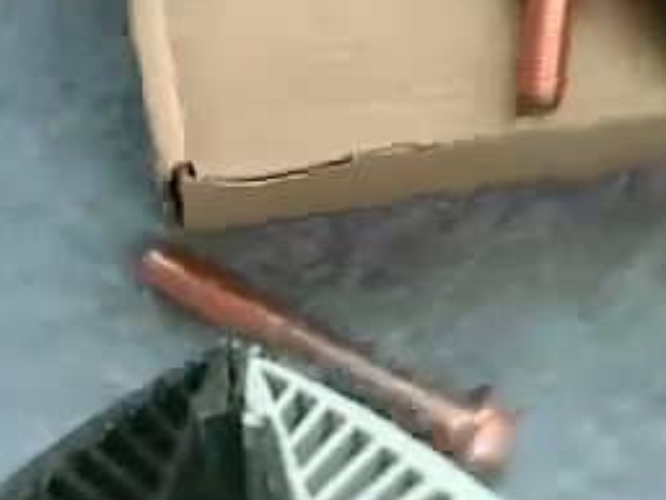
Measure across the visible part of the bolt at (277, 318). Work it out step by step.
True size ≈ 7.8 cm
Edges: (153, 249), (508, 447)
Size in pixels = √((508 - 153)² + (447 - 249)²) = 406 px
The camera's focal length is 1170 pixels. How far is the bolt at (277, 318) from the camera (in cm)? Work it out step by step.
Distance from the camera = focal length · true size / size in pixels = 1170 · 7.8 / 406 = 22.5 cm
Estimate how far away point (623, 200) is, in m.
0.23
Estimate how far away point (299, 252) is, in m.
0.23
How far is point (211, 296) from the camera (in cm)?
22.5
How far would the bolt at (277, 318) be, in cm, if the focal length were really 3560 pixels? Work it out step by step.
Distance from the camera = focal length · true size / size in pixels = 3560 · 7.8 / 406 = 68.4 cm
